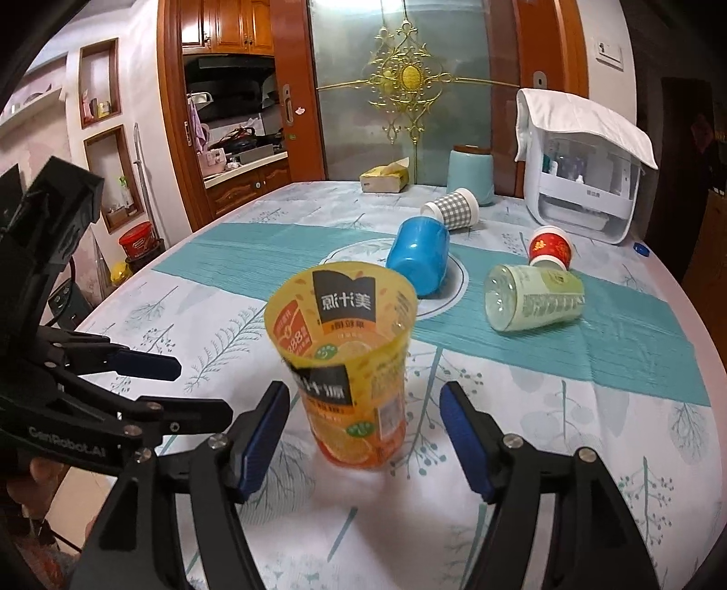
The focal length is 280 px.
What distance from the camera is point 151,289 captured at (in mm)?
396

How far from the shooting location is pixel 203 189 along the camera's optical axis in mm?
1150

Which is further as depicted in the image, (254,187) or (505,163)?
(254,187)

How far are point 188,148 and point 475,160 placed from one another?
4.212ft

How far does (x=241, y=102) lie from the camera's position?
1.623 m

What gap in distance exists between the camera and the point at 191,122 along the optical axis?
945mm

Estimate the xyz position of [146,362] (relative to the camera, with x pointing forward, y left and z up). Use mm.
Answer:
(152, 156, -36)

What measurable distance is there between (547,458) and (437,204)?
1.367 feet

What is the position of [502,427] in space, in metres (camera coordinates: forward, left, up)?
(0.182, -0.106, -0.089)

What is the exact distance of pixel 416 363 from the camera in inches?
9.54

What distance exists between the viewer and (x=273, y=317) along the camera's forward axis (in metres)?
0.117

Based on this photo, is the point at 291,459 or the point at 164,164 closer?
the point at 291,459

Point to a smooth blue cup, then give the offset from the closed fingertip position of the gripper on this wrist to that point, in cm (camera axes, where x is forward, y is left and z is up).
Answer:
(418,259), offset (15.6, -5.6, 9.3)

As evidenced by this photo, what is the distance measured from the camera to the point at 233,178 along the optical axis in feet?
4.529

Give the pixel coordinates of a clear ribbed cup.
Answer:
[534,300]

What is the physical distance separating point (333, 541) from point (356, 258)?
34.5 cm

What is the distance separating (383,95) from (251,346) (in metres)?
0.763

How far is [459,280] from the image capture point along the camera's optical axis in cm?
33.7

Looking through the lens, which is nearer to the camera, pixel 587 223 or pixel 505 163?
pixel 587 223
